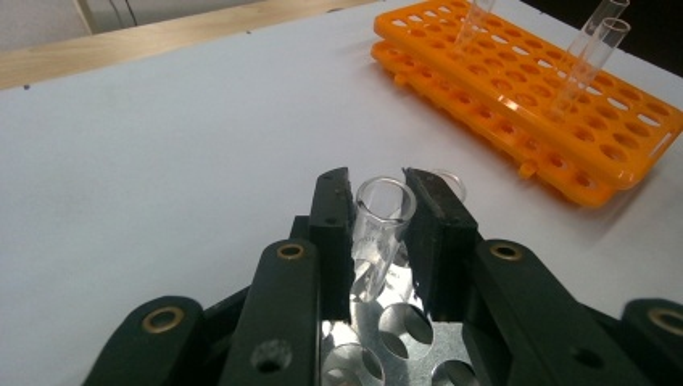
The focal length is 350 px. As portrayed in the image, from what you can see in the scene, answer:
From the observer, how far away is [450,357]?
95 mm

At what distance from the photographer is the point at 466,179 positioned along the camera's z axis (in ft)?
0.884

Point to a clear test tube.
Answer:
(379,229)

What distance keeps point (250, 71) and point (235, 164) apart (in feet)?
0.397

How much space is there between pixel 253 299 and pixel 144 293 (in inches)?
6.39

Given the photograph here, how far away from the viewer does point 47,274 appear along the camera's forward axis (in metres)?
0.189

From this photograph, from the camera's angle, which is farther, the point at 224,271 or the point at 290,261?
the point at 224,271

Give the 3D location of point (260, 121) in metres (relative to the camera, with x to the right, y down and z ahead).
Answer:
(-0.066, -0.059, 0.286)

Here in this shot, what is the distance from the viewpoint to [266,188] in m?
0.243

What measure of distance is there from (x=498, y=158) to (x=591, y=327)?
0.847 feet

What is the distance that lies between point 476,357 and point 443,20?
0.339m

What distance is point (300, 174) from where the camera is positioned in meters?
0.255

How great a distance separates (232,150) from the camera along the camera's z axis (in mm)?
262

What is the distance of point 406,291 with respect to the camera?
0.350ft

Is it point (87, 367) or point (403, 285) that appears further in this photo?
point (87, 367)

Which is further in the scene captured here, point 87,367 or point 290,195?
point 290,195

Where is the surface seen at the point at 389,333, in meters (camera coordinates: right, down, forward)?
(0.013, 0.039, 0.097)

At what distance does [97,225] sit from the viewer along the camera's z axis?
0.689 feet
